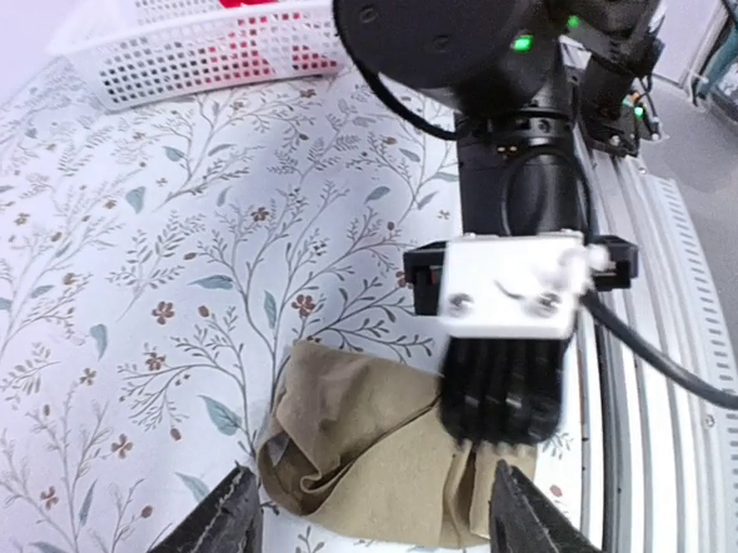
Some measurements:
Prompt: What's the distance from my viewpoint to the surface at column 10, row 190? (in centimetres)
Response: Maybe 31.9 cm.

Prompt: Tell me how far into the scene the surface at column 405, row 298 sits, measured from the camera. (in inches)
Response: It's 11.1 in away.

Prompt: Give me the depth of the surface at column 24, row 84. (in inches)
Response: Its depth is about 17.5 in.

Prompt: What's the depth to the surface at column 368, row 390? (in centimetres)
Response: The camera is 22.7 cm from the surface at column 368, row 390.

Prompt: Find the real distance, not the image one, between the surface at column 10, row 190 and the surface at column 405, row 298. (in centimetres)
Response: The distance is about 40.1 cm.

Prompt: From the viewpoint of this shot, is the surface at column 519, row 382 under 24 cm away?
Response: Yes

